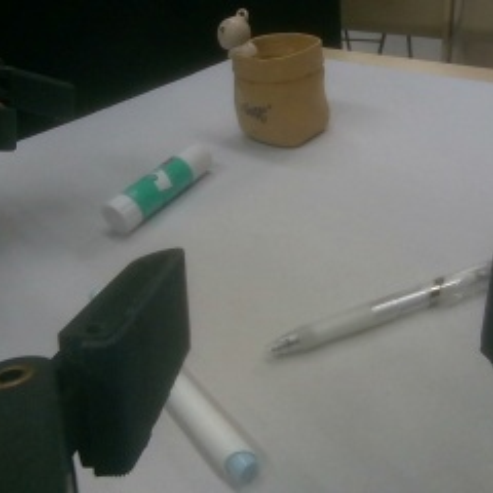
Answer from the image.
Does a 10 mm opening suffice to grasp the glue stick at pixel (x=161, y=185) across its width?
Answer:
No
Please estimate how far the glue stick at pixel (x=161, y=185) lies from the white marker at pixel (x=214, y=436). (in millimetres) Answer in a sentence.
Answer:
I get 204 mm.
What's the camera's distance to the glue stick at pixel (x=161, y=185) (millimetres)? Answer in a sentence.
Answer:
I'd say 330 mm.
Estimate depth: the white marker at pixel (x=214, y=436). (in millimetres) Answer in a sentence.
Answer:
The depth is 180 mm.
